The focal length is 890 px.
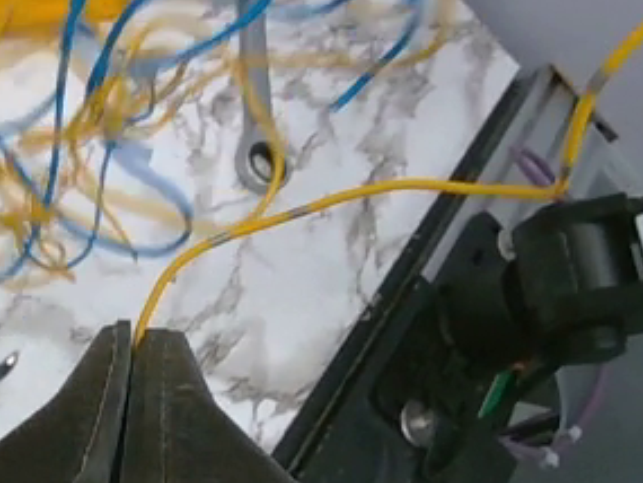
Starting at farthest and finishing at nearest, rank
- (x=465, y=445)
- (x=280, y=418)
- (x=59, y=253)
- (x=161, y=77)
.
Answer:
(x=465, y=445) > (x=161, y=77) > (x=280, y=418) > (x=59, y=253)

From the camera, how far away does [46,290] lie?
44.3 cm

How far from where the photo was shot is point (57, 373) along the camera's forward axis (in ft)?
1.413

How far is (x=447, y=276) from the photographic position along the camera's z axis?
0.629 meters

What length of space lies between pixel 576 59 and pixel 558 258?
0.338m

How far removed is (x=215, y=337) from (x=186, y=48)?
0.192 meters

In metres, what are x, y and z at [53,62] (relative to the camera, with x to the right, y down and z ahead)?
(-0.155, -0.104, 0.495)

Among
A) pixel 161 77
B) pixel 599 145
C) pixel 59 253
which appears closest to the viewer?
pixel 59 253

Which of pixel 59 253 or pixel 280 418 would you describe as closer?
pixel 59 253

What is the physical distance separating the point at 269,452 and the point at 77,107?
0.735ft

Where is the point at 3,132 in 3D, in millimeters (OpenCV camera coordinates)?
(-172, -59, 459)

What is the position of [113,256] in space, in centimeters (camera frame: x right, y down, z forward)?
(-11.4, 0.8, 47.6)

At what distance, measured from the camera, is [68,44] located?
492mm

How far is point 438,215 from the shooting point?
25.79 inches

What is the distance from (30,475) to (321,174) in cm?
52.2

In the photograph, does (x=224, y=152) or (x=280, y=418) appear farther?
(x=224, y=152)

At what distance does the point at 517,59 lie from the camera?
0.814 meters

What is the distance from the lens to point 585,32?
0.782 metres

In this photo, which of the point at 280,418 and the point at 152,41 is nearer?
the point at 280,418

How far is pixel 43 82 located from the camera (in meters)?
0.487

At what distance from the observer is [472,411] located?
1.950 ft

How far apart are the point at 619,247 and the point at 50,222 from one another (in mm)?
308

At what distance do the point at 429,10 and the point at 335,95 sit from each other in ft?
0.524
